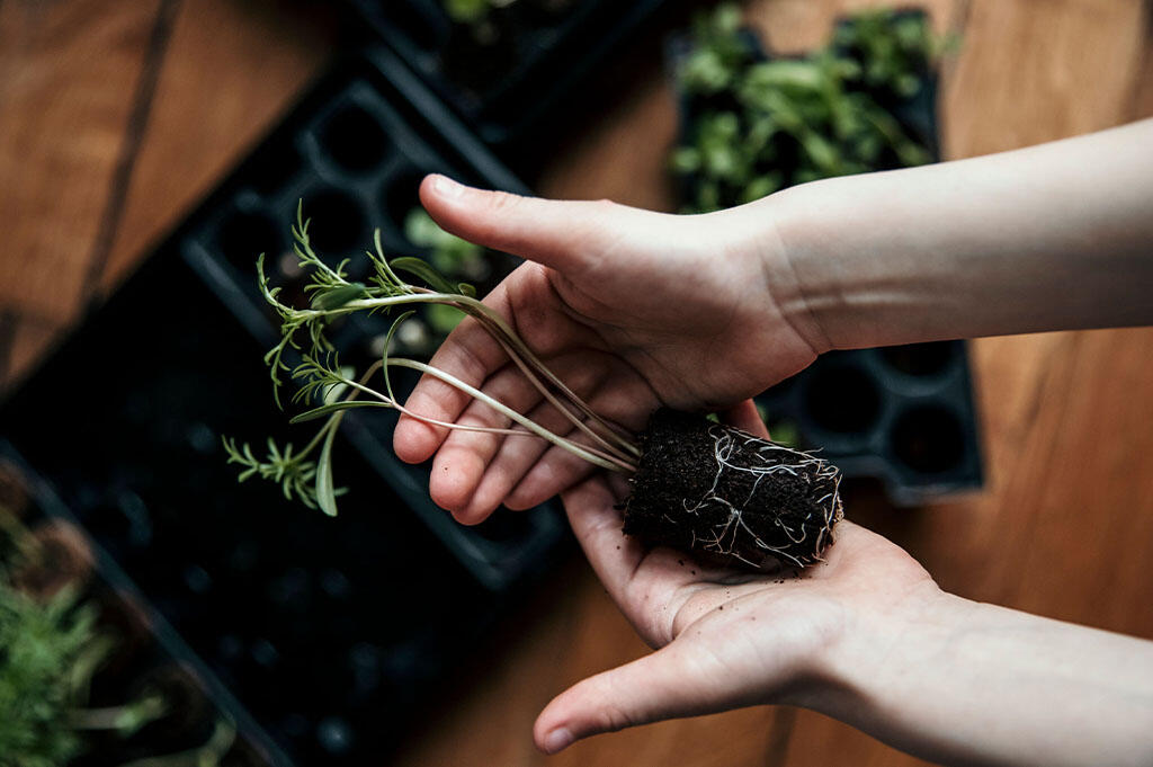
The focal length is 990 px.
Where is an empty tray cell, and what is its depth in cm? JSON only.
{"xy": [928, 439], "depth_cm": 41.0}
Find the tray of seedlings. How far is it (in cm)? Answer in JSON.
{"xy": [809, 143], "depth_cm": 39.0}
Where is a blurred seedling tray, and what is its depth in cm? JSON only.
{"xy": [873, 384], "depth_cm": 40.3}
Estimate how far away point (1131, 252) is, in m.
0.28
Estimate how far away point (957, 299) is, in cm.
30.3
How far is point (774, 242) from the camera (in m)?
0.31
